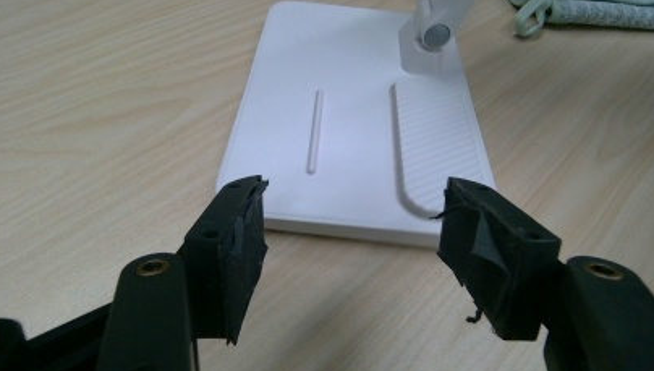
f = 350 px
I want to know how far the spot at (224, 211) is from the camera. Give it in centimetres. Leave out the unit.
8.1

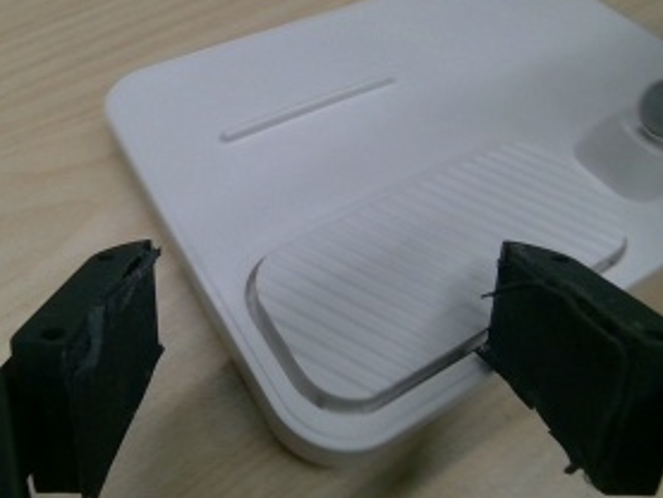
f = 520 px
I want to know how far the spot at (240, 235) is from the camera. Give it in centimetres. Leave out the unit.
12.6

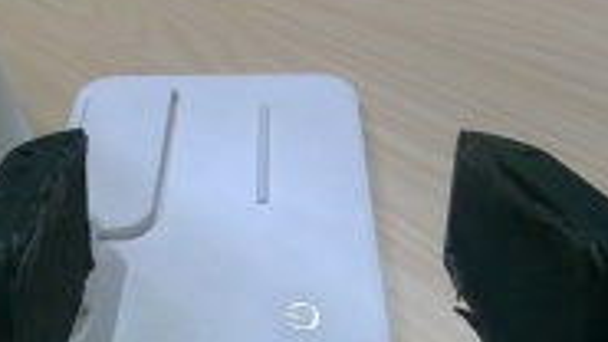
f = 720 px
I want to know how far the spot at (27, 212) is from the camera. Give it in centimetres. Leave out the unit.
7.3

